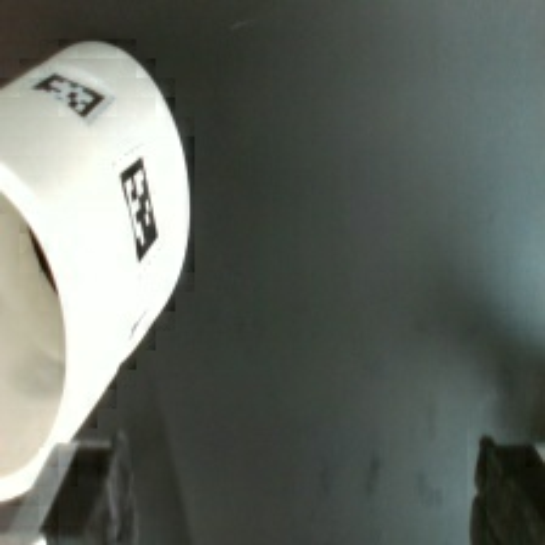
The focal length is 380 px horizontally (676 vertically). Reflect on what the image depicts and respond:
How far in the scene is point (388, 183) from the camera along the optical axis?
8.23 inches

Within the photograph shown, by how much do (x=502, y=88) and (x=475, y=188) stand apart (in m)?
0.03

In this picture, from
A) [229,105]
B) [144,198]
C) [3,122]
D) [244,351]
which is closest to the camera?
[3,122]

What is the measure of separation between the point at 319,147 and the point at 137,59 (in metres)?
0.10

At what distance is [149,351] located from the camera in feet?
0.71

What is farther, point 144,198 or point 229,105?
point 229,105

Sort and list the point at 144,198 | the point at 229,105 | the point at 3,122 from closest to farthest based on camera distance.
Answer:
the point at 3,122, the point at 144,198, the point at 229,105

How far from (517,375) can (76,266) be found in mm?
238

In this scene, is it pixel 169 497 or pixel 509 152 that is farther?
pixel 169 497

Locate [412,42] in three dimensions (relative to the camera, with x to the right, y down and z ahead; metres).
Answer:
(0.070, -0.065, 0.198)

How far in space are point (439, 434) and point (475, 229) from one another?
73mm

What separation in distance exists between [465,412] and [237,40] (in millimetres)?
181

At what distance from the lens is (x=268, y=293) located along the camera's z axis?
0.22 metres

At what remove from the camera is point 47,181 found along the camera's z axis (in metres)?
0.12

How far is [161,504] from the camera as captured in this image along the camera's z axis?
0.23 m

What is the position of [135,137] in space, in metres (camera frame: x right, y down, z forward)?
(-0.059, -0.031, 0.161)

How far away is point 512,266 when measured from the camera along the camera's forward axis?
0.22m

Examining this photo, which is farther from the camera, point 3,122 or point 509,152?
point 509,152

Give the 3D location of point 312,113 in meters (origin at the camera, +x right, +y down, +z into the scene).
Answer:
(0.019, -0.046, 0.201)

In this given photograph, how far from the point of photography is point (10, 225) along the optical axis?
0.19 metres

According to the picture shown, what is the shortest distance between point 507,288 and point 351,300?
0.09 m

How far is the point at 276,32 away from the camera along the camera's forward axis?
0.19 m

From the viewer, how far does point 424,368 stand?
0.23m
